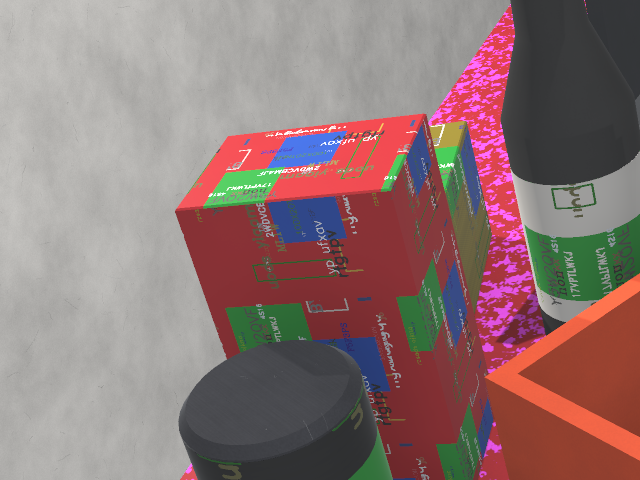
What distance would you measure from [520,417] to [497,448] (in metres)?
0.090

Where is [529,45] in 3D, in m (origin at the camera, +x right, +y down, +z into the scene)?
(0.090, -0.084, 0.572)

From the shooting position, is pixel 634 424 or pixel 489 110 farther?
pixel 489 110

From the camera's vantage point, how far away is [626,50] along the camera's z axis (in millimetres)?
652

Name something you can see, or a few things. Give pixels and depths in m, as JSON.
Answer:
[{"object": "box", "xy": [350, 275], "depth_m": 0.547}]

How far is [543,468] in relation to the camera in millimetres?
541

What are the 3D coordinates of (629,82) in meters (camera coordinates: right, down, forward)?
(0.153, -0.078, 0.658)

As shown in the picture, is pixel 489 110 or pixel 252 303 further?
pixel 489 110

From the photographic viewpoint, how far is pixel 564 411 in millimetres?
513

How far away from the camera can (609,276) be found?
0.606 metres

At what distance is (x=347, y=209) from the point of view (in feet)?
1.738

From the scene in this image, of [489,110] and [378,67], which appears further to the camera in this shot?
[378,67]

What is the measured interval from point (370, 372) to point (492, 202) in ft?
0.934

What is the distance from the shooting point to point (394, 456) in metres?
0.593

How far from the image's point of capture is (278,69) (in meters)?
1.222

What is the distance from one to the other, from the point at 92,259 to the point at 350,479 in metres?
0.506

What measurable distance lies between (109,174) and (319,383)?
515mm

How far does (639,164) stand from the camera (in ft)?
1.951
